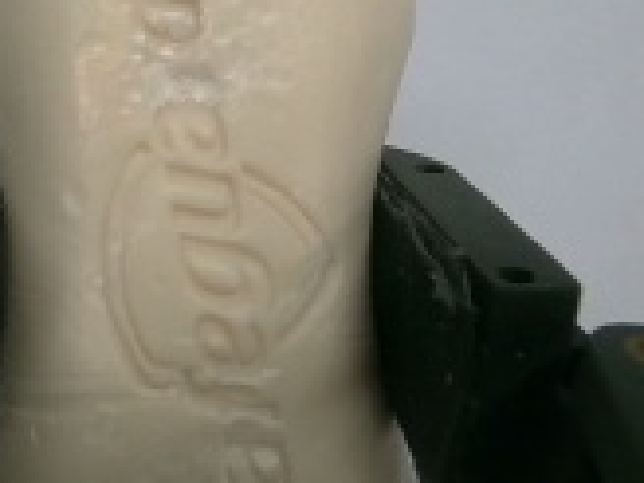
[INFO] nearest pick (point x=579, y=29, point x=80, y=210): point x=80, y=210
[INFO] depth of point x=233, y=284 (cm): 8
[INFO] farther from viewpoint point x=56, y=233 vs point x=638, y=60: point x=638, y=60
